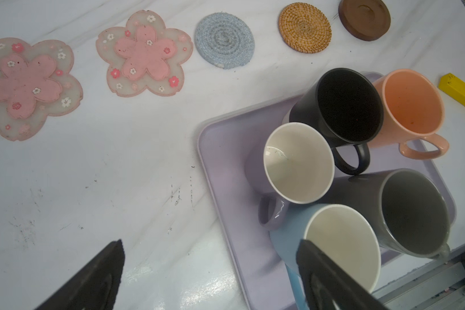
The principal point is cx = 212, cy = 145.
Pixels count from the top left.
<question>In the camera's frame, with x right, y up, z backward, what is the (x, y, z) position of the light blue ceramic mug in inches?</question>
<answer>5.7, -3.6, -9.0</answer>
